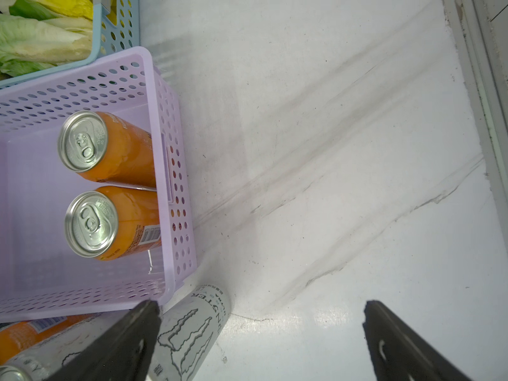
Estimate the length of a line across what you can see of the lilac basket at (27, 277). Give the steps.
Physical size ≈ 25.4 cm
Opposite edges: (56, 73), (83, 313)
Size in the image = √((83 - 56)² + (313 - 73)²) = 242 px
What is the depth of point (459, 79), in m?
0.254
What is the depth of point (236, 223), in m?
0.283
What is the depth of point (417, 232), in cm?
24.9
